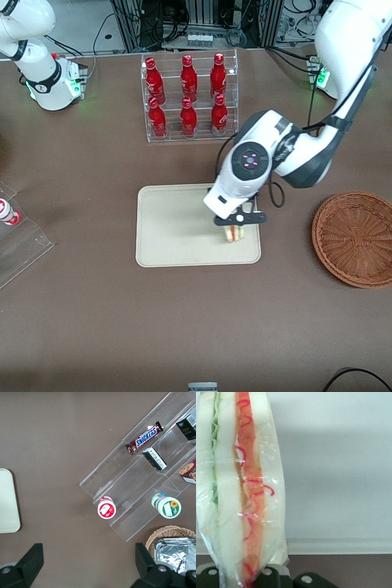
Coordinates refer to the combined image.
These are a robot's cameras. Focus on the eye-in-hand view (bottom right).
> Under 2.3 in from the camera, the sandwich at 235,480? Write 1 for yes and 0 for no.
0
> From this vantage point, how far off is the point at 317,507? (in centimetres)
31.6 cm or so.
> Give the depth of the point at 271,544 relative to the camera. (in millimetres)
Approximately 135 mm.
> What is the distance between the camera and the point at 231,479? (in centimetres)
That's 13.7 cm.
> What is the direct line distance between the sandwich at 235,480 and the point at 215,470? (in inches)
The distance is about 0.6 in.
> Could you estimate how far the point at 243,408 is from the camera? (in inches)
Looks like 5.8 in.
